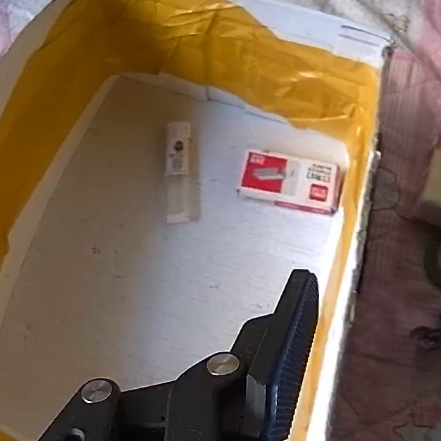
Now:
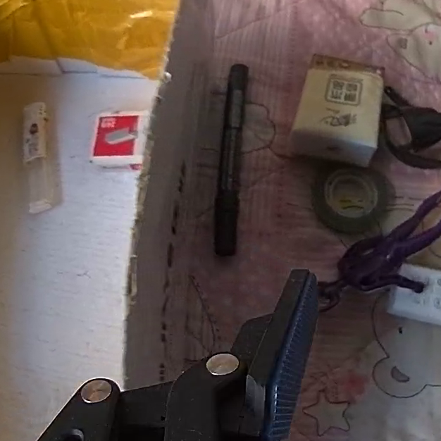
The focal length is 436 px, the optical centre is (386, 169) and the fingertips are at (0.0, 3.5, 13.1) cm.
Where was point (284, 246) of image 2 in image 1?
[397, 293]
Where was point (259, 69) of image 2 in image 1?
[390, 138]
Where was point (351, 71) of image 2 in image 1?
out of view
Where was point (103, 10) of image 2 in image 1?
[275, 61]
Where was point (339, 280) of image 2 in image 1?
out of view
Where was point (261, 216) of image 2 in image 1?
[382, 266]
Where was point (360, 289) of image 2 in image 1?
out of view
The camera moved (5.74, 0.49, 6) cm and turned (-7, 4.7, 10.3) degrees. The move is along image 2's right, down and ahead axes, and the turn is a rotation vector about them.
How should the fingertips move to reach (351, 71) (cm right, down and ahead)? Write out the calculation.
In image 1: out of view, so can't triangulate
Depth by eye ~ 29.3 cm
Right of the camera = (x - centre x) * depth / focal length = (351 - 386) * 29.3 / 436 = -2.4 cm
Down from the camera = (y - centre y) * depth / focal length = (71 - 169) * 29.3 / 436 = -6.6 cm
From the fingertips = (right, down, depth) - fingertips = (-2.4, -6.6, 29.3) - (0.0, 3.5, 13.1) = (-2.4, -10.1, 16.2) cm
Between the fingers? no
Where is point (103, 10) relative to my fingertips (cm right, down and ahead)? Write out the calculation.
In image 1: (275, 61)
Lens distortion: too large to triangulate
Depth by eye ~ 21.1 cm
Right of the camera ~ -17.1 cm
Down from the camera ~ -9.7 cm
From the fingertips = (right, down, depth) - fingertips = (-17.1, -9.7, 21.1) - (0.0, 3.5, 13.1) = (-17.1, -13.2, 8.0) cm
Between the fingers? no
